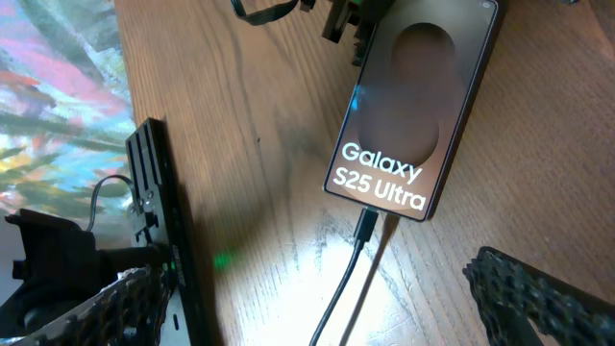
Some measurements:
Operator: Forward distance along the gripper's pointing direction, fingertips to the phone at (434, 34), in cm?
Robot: about 15.8 cm
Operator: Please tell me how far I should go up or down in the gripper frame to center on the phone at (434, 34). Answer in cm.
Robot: 6.9 cm up
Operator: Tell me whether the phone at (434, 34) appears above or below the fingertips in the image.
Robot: above
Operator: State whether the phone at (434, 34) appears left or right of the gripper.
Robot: right
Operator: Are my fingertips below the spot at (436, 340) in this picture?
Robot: no
